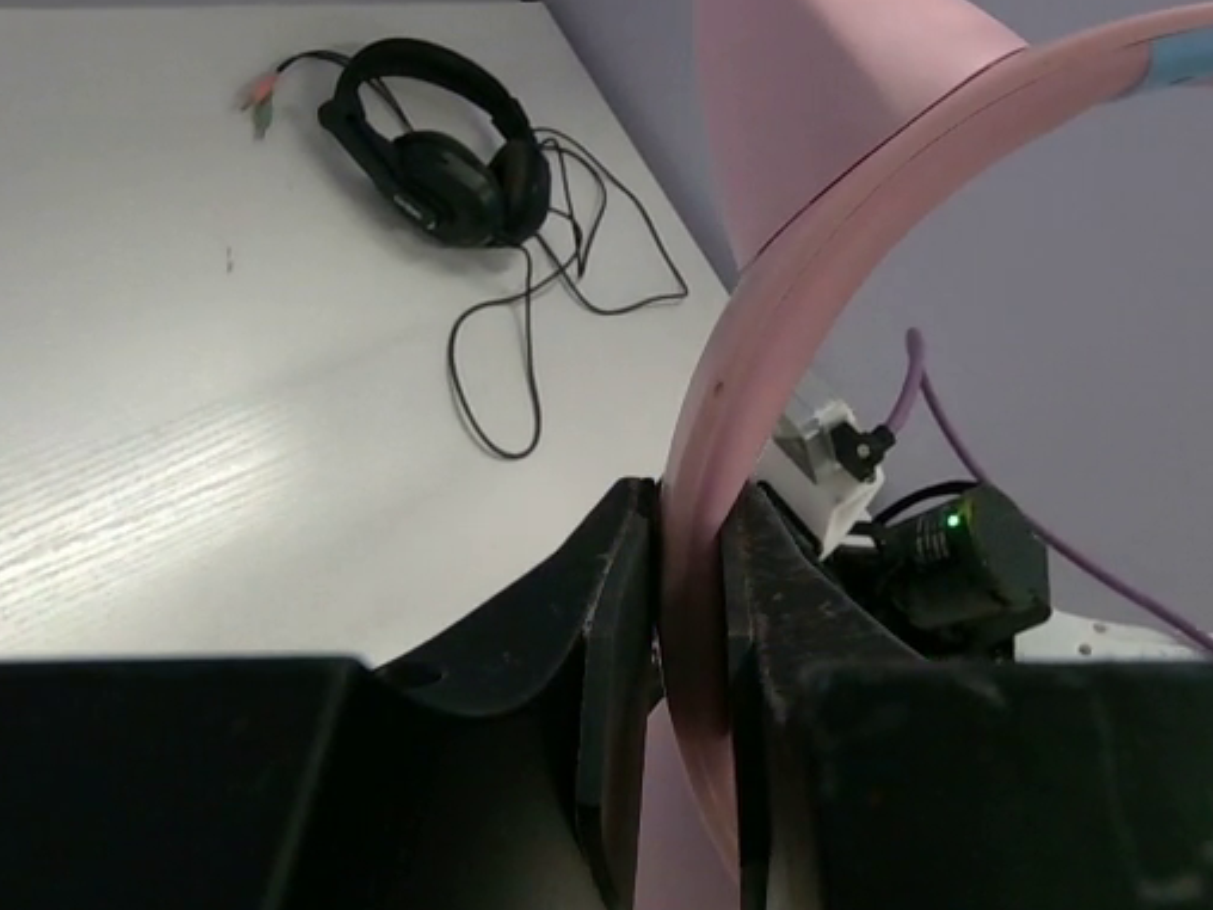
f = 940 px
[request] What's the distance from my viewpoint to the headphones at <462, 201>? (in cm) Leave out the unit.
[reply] 66.6
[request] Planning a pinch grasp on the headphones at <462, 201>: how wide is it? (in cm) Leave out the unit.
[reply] 18.3
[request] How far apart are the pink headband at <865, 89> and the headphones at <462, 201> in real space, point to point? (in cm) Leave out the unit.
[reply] 59.2
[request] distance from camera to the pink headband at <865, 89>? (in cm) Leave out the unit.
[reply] 12.0
